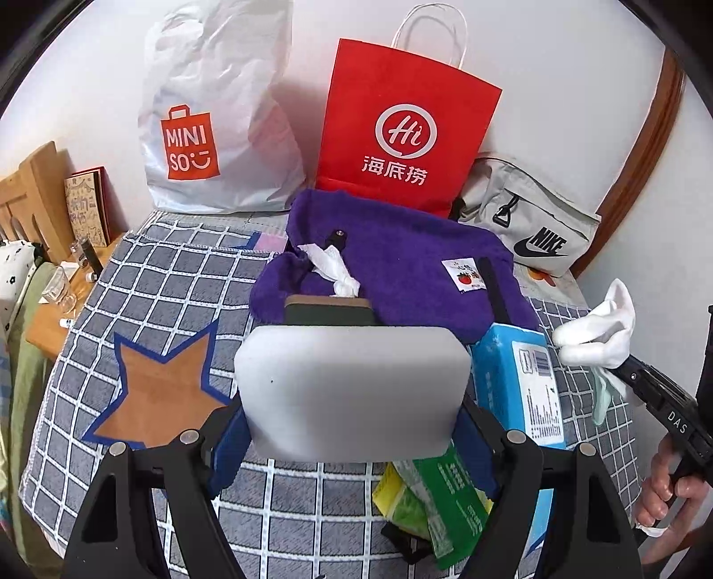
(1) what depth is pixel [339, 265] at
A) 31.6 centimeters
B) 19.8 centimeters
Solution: A)
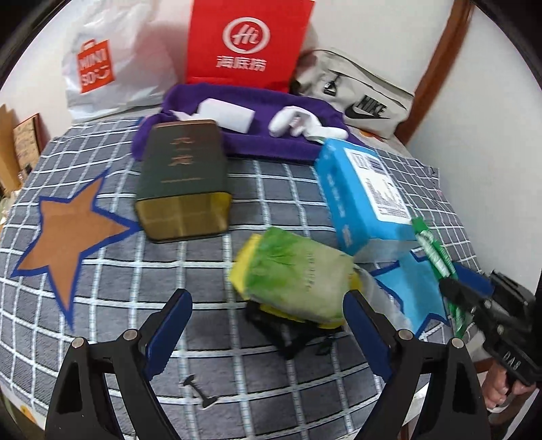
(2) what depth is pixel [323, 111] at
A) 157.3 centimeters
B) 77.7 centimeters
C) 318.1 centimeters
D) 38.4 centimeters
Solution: D)
